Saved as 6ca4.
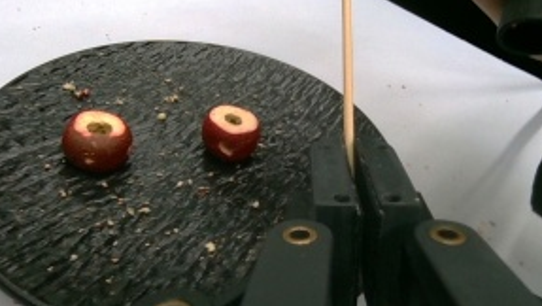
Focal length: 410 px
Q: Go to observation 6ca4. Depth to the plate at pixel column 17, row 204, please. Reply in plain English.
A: In camera coordinates, the plate at pixel column 17, row 204 has a depth of 168 mm.
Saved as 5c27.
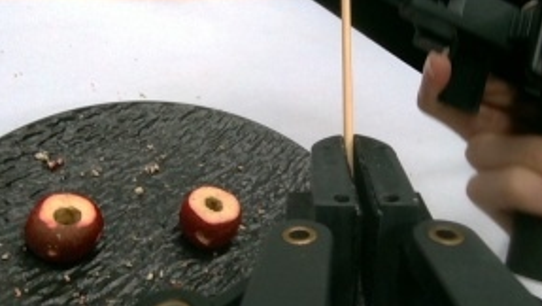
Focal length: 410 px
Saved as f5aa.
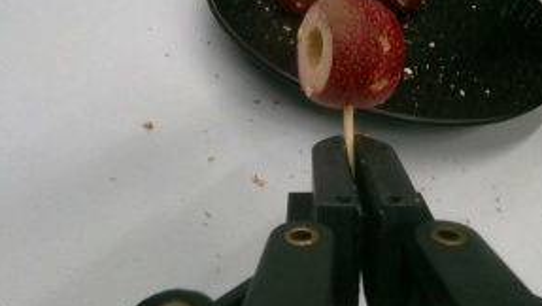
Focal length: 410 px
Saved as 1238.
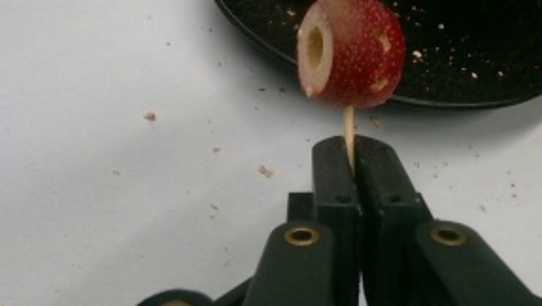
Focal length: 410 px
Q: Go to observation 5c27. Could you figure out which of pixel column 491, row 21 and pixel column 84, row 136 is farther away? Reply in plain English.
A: Between pixel column 491, row 21 and pixel column 84, row 136, the object deeper in the scene is pixel column 84, row 136.
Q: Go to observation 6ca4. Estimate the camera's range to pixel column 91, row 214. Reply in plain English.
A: The distance from the camera to pixel column 91, row 214 is 178 mm.
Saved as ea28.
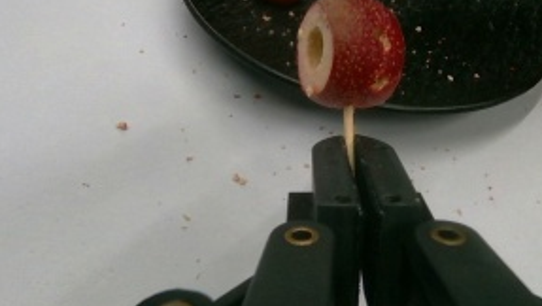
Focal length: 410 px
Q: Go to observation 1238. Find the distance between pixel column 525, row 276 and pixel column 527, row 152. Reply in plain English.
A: The estimated distance from pixel column 527, row 152 to pixel column 525, row 276 is 64 mm.
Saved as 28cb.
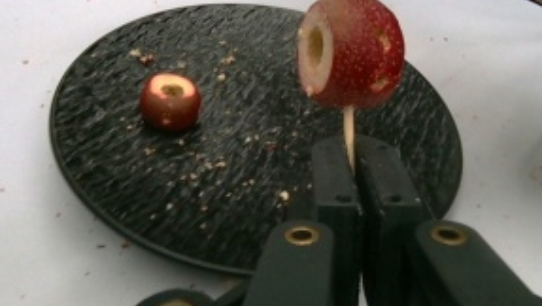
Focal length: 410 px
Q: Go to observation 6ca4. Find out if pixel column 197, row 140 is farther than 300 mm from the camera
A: No.
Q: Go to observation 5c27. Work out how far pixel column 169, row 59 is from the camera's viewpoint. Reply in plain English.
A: From the lens, pixel column 169, row 59 is about 362 mm away.
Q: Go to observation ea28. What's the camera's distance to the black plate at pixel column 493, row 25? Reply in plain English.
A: The range from the camera to the black plate at pixel column 493, row 25 is 220 mm.
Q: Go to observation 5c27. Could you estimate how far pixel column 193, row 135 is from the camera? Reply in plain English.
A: The distance from the camera to pixel column 193, row 135 comes out to 267 mm.
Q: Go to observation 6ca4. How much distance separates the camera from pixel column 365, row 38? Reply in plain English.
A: The depth of pixel column 365, row 38 is 422 mm.
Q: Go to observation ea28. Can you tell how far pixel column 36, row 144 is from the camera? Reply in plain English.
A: The depth of pixel column 36, row 144 is 165 mm.
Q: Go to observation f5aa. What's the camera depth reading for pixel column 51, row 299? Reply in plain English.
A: Looking through the camera, pixel column 51, row 299 is about 134 mm away.
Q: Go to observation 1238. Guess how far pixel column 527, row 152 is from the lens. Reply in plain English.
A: Pixel column 527, row 152 sits 179 mm from the camera.
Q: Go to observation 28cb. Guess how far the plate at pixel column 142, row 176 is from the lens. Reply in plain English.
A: Relative to the camera, the plate at pixel column 142, row 176 sits at a depth of 182 mm.
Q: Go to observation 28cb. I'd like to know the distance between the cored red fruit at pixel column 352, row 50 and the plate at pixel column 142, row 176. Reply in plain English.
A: The straight-line distance between the cored red fruit at pixel column 352, row 50 and the plate at pixel column 142, row 176 is 127 mm.
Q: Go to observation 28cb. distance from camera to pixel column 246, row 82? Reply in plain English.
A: The camera depth at pixel column 246, row 82 is 249 mm.
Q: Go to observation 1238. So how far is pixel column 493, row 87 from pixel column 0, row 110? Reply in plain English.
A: Taking depth into account, pixel column 493, row 87 and pixel column 0, row 110 are 208 mm apart.
